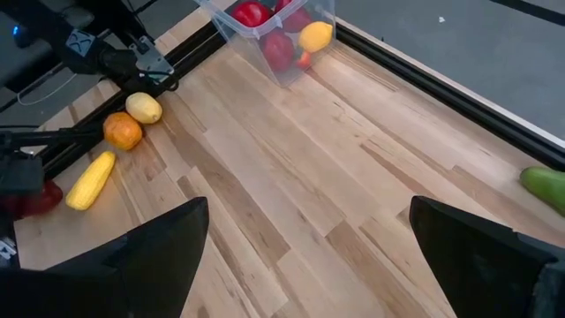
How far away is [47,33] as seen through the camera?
0.45 meters

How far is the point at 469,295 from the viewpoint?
3.08 inches

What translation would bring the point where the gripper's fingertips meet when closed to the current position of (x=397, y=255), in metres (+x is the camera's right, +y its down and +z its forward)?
(0.129, 0.104, 0.255)

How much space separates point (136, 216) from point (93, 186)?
0.362 ft

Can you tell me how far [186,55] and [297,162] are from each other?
1.278 ft

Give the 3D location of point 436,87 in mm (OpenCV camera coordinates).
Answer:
(231, -113, 444)

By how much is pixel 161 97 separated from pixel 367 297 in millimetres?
554

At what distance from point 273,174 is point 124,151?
0.33 meters

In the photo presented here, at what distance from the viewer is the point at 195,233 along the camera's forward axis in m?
0.09

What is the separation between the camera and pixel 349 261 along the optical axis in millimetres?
377

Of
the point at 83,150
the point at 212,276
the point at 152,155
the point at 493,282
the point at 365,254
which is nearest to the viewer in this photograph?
the point at 493,282

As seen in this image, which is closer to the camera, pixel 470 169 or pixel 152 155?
pixel 470 169

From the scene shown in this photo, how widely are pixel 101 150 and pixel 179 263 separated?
2.058 feet

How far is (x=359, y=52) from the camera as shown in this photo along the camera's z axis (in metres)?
0.53

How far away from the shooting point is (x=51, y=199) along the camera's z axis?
544 millimetres

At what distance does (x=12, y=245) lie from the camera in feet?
1.76

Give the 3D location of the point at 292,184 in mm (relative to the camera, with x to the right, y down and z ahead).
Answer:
(7, 38, 448)

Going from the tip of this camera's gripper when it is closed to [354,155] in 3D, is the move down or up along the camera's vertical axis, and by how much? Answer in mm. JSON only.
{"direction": "up", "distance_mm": 25}

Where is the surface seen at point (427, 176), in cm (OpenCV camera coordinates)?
(19.5, 2.3, 39.9)

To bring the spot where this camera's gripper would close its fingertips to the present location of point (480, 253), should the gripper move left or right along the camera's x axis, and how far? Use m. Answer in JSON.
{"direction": "right", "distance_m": 0.039}

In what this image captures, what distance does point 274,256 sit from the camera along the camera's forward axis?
1.326 feet

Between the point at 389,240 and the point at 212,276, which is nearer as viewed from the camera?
the point at 389,240

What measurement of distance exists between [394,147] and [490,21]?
1.61 m

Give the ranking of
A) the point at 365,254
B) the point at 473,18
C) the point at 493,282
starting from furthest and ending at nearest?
1. the point at 473,18
2. the point at 365,254
3. the point at 493,282

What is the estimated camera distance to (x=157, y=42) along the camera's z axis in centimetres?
71.7

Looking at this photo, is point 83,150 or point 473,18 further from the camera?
point 473,18

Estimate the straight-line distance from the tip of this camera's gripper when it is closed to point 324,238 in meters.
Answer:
0.31
